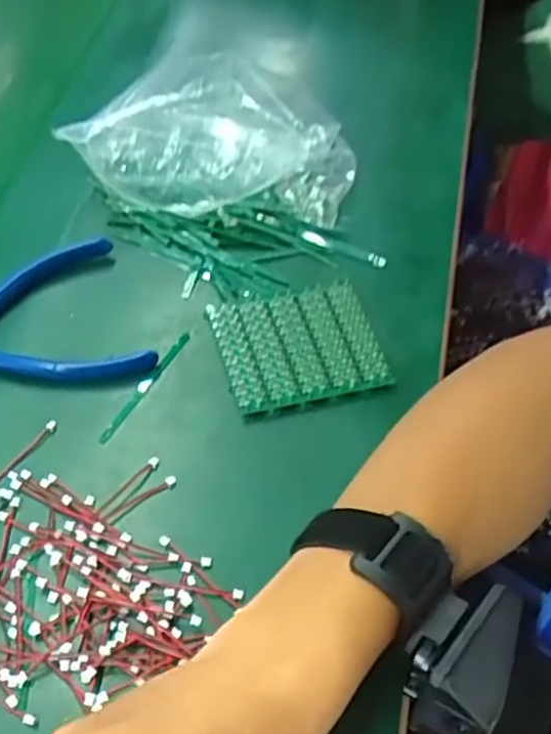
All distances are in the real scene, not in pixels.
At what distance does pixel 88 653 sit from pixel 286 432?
6.16 inches

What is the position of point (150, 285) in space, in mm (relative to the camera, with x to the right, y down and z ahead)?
(-80, -48, 479)

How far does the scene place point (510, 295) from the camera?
103.1 centimetres

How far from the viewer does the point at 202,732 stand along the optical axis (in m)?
0.213

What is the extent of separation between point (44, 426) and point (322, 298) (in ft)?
0.588

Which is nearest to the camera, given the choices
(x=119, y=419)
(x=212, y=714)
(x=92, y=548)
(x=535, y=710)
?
(x=212, y=714)

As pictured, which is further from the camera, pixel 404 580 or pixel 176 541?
pixel 176 541

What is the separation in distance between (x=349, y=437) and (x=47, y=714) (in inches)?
8.08

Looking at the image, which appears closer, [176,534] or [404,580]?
[404,580]

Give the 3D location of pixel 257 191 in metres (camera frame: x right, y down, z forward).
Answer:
(-0.012, -0.106, 0.494)

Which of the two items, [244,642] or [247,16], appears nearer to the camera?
[244,642]

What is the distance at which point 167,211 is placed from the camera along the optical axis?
496mm

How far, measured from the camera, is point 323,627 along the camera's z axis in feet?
0.811

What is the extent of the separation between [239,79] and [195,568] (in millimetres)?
320

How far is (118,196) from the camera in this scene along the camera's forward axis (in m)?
0.507

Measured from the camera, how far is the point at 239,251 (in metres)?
0.487

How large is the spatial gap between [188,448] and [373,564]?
0.150 m

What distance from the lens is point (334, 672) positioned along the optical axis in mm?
235

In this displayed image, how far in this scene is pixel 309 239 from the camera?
1.636ft

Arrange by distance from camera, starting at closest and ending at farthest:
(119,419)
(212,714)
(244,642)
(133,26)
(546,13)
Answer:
(212,714) → (244,642) → (119,419) → (133,26) → (546,13)

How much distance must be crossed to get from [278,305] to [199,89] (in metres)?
0.164

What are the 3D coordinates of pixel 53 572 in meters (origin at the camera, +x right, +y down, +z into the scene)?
(-0.106, 0.098, 0.332)

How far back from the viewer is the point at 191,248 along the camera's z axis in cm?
48.8
